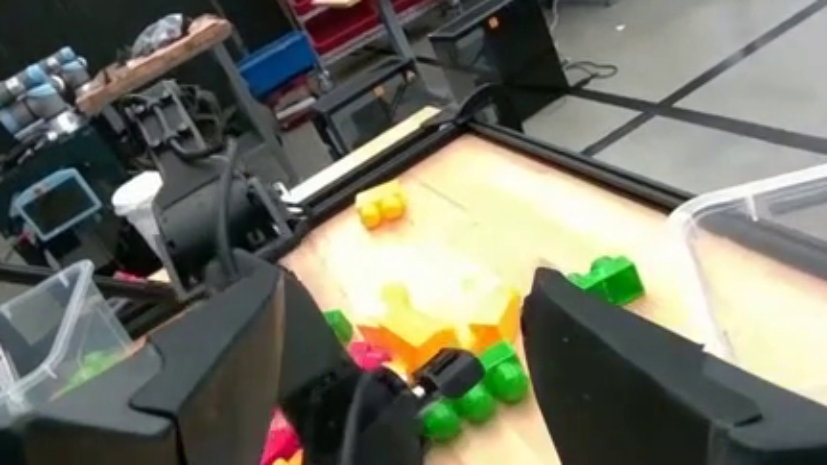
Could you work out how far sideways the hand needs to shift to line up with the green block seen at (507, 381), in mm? Should be 115 mm right.
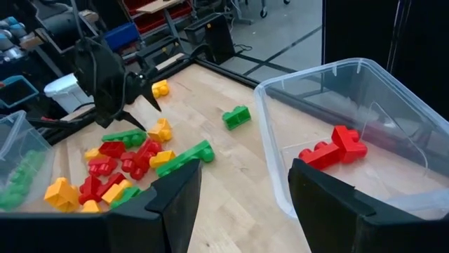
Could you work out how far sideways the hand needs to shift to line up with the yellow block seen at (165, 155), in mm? Should be 144 mm left.
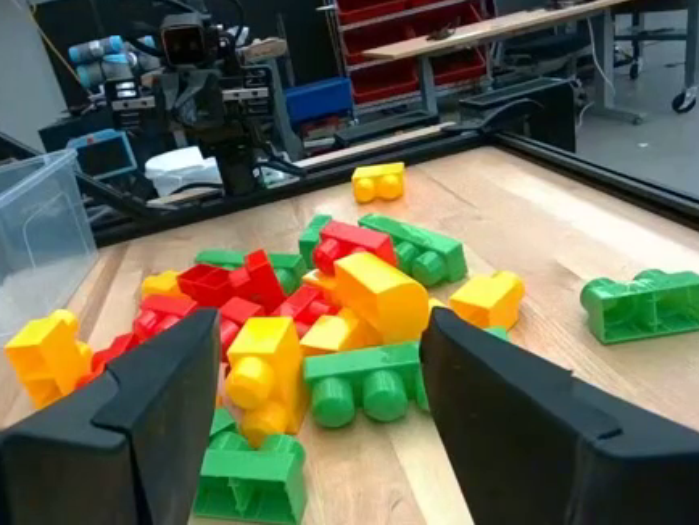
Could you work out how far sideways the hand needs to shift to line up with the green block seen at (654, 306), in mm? Should be 226 mm right.
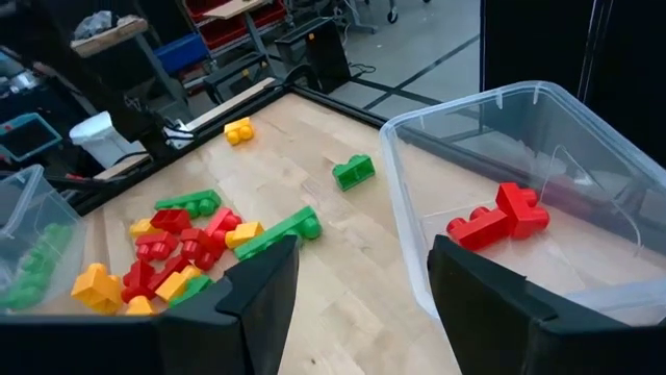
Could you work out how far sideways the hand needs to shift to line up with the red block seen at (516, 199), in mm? Should be 203 mm right.
